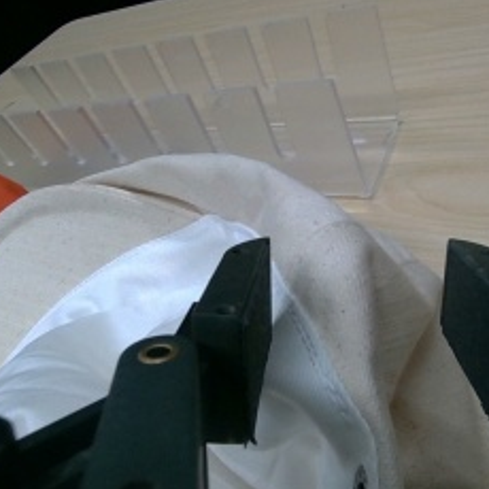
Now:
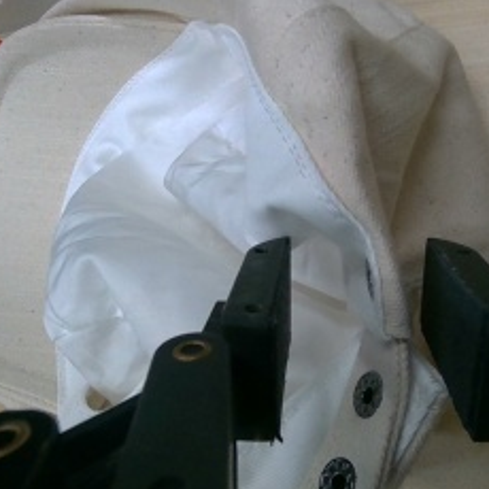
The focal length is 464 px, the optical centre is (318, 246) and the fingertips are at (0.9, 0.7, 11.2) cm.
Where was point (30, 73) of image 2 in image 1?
[43, 222]
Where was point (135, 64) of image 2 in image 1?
[143, 237]
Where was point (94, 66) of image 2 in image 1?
[105, 230]
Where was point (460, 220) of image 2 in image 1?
[442, 452]
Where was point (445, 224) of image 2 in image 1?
[427, 453]
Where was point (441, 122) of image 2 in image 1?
[429, 349]
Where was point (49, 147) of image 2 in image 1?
[27, 292]
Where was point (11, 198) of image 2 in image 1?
out of view
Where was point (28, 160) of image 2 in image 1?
out of view
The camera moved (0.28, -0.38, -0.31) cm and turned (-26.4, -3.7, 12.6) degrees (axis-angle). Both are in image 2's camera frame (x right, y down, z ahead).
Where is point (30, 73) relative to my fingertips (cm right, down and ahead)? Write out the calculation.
Same point in image 1: (43, 222)
Lens distortion: small, but the parallax is too slight for a reliable depth
Depth ≈ 22.1 cm
Right of the camera = (x − centre x) × depth ÷ focal length = (30 − 318) × 22.1 ÷ 464 = -13.7 cm
Down from the camera = (y − centre y) × depth ÷ focal length = (73 − 246) × 22.1 ÷ 464 = -8.2 cm
From the fingertips = (right, down, depth) − fingertips = (-13.7, -8.2, 22.1) − (0.9, 0.7, 11.2) = (-14.6, -8.9, 10.9) cm
Would closing now pinch that exact spot? no
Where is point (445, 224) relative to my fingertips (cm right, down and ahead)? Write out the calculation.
Same point in image 1: (427, 453)
Lens distortion: too large to triangulate
Depth ≈ 13.3 cm
Right of the camera = (x − centre x) × depth ÷ focal length = (445 − 318) × 13.3 ÷ 464 = 3.6 cm
Down from the camera = (y − centre y) × depth ÷ focal length = (224 − 246) × 13.3 ÷ 464 = -0.6 cm
From the fingertips = (right, down, depth) − fingertips = (3.6, -0.6, 13.3) − (0.9, 0.7, 11.2) = (2.7, -1.3, 2.1) cm
Would closing now pinch that exact spot? no
